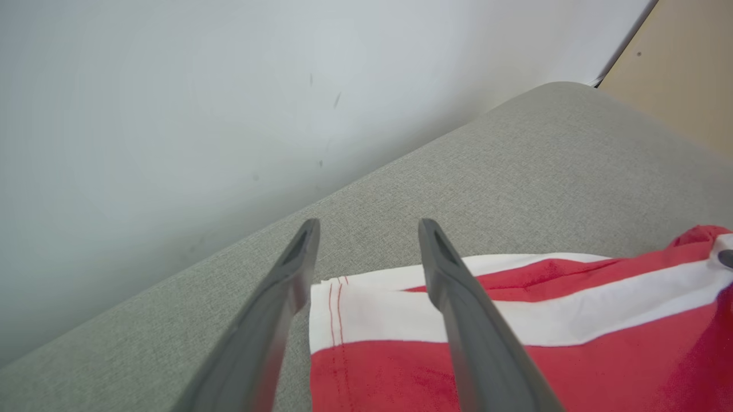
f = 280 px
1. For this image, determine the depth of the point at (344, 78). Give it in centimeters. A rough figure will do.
approx. 29 centimeters
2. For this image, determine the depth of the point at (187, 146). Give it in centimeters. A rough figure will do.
approx. 24 centimeters
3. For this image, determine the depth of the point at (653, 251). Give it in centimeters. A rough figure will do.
approx. 21 centimeters
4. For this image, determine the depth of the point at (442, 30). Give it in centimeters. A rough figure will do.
approx. 33 centimeters
